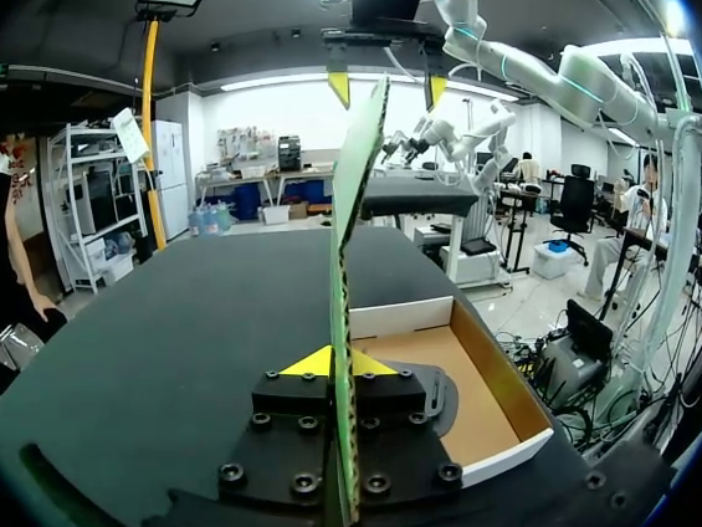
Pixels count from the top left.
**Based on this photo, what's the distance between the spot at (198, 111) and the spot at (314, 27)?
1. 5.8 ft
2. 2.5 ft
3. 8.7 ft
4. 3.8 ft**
3

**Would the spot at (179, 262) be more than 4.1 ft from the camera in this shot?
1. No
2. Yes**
1

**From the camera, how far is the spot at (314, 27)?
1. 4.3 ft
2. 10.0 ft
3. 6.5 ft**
2

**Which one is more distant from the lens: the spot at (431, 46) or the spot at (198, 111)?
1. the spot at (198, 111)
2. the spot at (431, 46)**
1

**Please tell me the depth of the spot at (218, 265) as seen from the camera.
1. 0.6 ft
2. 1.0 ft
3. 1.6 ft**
3

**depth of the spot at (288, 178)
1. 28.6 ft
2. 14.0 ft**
2

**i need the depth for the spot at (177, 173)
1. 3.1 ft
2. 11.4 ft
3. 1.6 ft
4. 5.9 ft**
2

